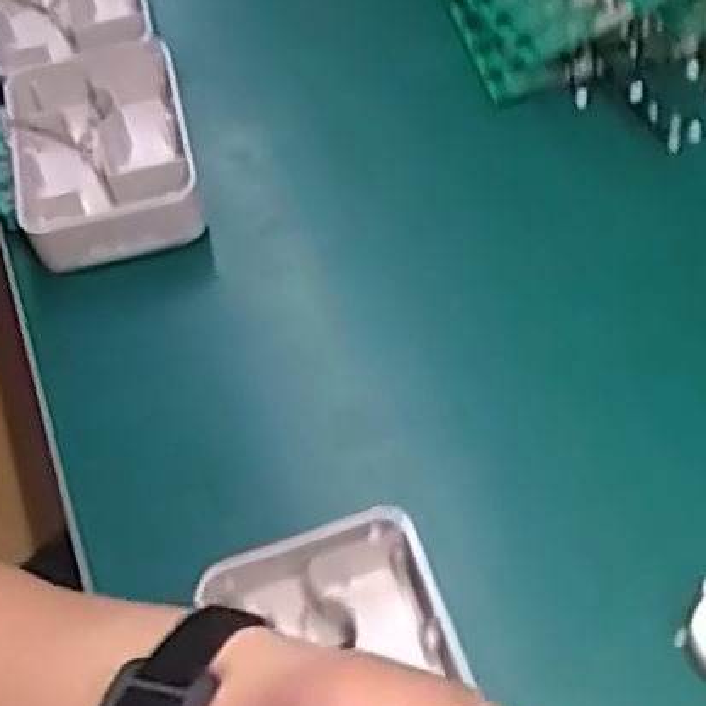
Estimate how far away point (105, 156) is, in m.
0.65
